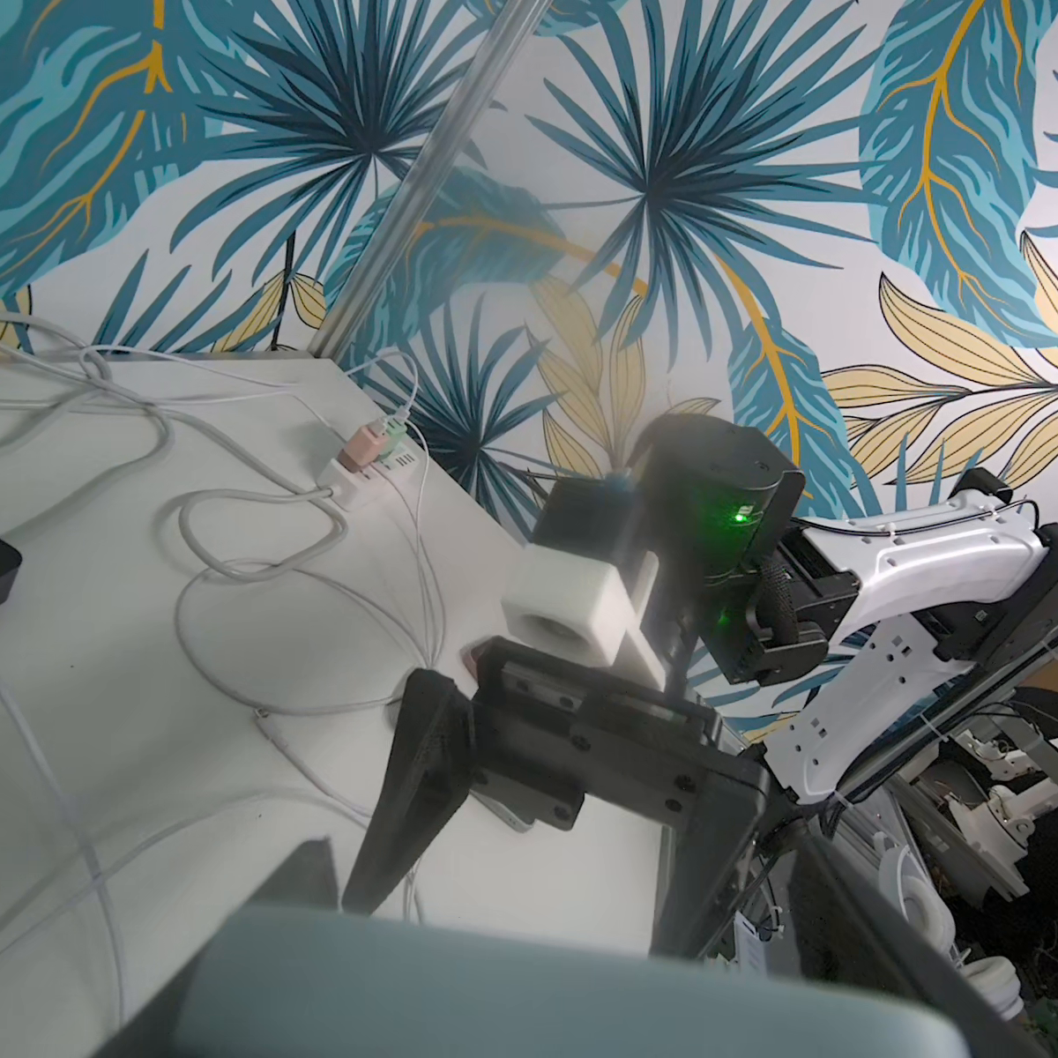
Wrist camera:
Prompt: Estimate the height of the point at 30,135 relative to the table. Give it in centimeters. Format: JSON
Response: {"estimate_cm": 16.3}

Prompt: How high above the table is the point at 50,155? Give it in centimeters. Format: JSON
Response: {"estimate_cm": 15.4}

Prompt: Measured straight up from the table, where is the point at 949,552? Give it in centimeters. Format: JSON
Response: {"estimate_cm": 37.9}

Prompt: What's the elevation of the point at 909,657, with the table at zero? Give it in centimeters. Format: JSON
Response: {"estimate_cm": 30.9}

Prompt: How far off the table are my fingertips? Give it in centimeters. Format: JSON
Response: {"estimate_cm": 29.7}

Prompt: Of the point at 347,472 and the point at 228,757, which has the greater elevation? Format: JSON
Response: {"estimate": "point at 347,472"}

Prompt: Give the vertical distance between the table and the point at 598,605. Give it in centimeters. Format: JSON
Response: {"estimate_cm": 29.9}

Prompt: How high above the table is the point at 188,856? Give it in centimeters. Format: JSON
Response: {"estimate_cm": 0.0}

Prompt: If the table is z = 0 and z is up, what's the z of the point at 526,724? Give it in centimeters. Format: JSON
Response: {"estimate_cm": 21.8}

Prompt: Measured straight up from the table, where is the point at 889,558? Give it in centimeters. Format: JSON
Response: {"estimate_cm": 35.3}

